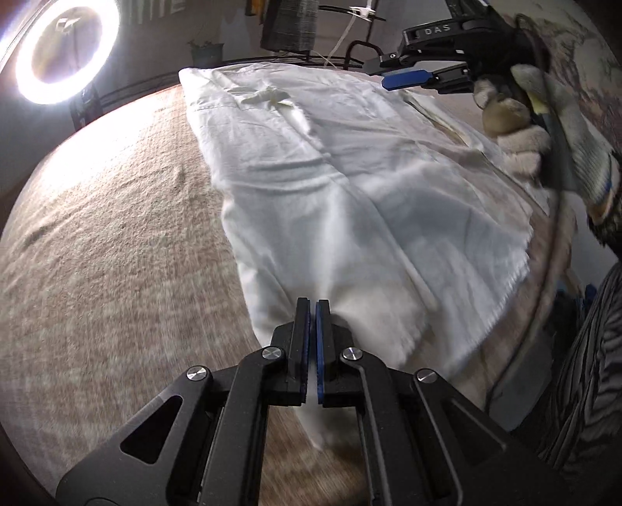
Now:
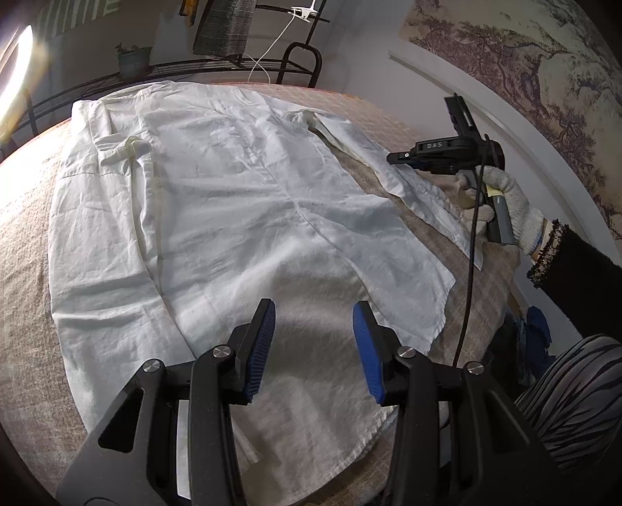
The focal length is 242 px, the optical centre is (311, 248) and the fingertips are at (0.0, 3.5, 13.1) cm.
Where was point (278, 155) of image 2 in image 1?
[391, 113]
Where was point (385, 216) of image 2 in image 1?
[476, 159]
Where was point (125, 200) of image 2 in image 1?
[282, 122]
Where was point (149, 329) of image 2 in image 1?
[339, 191]
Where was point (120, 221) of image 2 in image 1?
[283, 132]
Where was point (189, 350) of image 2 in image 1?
[374, 208]
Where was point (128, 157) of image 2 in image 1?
[269, 100]
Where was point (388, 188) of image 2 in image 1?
[472, 145]
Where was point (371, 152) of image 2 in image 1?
[455, 120]
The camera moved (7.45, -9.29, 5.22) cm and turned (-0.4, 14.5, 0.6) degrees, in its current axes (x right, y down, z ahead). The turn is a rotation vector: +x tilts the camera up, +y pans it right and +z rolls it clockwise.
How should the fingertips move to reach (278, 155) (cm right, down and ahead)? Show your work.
Same point in image 1: (391, 113)
Lens distortion: too large to triangulate
Depth by eye ≈ 27.2 cm
Right of the camera ≈ -4.0 cm
Down from the camera ≈ -11.2 cm
From the fingertips = (right, down, depth) - fingertips = (-4.0, -11.2, 27.2) - (0.0, 3.5, 13.1) = (-4.0, -14.7, 14.1) cm
Would closing now pinch that exact spot? no
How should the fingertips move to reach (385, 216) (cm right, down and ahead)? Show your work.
Same point in image 1: (476, 159)
Lens distortion: too large to triangulate
Depth by eye ≈ 25.8 cm
Right of the camera ≈ 8.1 cm
Down from the camera ≈ -3.6 cm
From the fingertips = (right, down, depth) - fingertips = (8.1, -3.6, 25.8) - (0.0, 3.5, 13.1) = (8.1, -7.1, 12.7) cm
Would closing now pinch that exact spot? no
